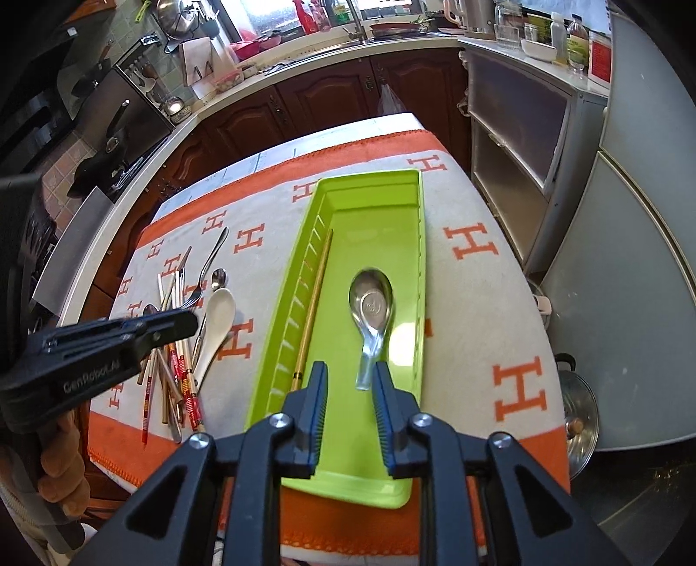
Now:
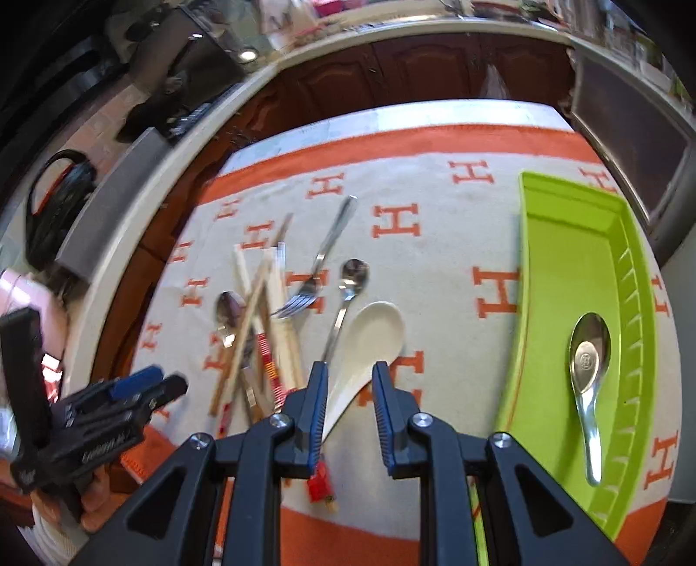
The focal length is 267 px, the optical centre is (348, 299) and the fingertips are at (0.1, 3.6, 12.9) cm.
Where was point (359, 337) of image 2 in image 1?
[215, 315]
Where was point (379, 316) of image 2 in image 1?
[223, 299]
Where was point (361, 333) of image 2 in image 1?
[215, 312]
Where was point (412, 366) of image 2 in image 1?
[246, 329]
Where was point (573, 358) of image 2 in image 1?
[356, 305]
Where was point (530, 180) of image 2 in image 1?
[333, 183]
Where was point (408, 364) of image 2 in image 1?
[244, 328]
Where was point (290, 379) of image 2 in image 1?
[188, 361]
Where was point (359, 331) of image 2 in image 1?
[214, 311]
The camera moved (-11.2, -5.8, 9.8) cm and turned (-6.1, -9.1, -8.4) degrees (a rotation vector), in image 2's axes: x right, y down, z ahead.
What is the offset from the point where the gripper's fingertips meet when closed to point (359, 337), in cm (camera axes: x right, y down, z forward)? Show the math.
Match in image 1: (215, 315)
Lens distortion: too large to triangulate
Depth by eye ≈ 19.4 cm
Right of the camera = (x - centre x) · depth / focal length = (359 - 348) · 19.4 / 267 = 0.8 cm
Down from the camera = (y - centre y) · depth / focal length = (337 - 299) · 19.4 / 267 = 2.8 cm
From the fingertips = (right, down, depth) - fingertips = (0.8, 2.8, 19.4) - (0.1, 3.6, 12.9) = (0.7, -0.8, 6.5) cm
Would closing now pinch that exact spot? no
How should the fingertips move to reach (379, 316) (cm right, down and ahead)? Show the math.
Match in image 1: (223, 299)
Lens distortion: too large to triangulate
Depth by eye ≈ 18.9 cm
Right of the camera = (x - centre x) · depth / focal length = (379 - 348) · 18.9 / 267 = 2.2 cm
Down from the camera = (y - centre y) · depth / focal length = (316 - 299) · 18.9 / 267 = 1.2 cm
From the fingertips = (right, down, depth) - fingertips = (2.2, 1.2, 18.9) - (0.1, 3.6, 12.9) = (2.1, -2.4, 6.0) cm
Would closing now pinch that exact spot? no
